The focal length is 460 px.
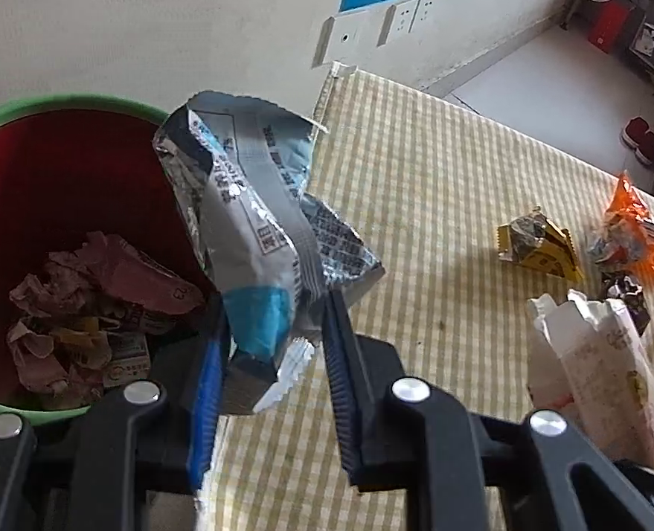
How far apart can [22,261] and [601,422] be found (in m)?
0.424

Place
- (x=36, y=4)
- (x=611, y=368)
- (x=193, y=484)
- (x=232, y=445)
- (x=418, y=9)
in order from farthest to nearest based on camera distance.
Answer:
(x=418, y=9) > (x=36, y=4) > (x=232, y=445) > (x=611, y=368) > (x=193, y=484)

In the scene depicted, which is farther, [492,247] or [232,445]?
[492,247]

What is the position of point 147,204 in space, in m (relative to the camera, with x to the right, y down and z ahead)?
(-0.152, -0.049, 0.367)

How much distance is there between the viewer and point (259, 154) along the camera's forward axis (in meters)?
0.119

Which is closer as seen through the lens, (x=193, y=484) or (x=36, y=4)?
(x=193, y=484)

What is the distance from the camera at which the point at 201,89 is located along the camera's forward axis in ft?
1.688

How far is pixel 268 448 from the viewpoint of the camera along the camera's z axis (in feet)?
0.755

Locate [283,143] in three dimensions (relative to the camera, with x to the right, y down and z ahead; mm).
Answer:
(-12, -35, 127)

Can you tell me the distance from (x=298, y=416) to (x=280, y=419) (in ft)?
0.034

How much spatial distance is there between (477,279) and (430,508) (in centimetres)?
28.0

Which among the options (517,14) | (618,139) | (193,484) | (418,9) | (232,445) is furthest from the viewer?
(618,139)

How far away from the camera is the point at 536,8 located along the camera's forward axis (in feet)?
4.756

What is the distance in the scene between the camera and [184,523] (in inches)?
7.55

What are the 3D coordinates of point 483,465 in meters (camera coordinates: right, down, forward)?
(0.029, 0.037, 0.075)

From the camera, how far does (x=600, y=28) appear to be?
1.817m

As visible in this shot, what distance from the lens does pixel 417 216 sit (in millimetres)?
338

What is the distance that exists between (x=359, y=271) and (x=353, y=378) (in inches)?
2.10

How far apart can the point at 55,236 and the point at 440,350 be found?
33.7 centimetres

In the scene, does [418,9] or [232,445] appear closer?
[232,445]

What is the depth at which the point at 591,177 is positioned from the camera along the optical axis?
0.431 meters

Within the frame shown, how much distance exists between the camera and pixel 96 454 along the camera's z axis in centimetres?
6.4

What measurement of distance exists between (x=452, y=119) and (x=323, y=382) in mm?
289
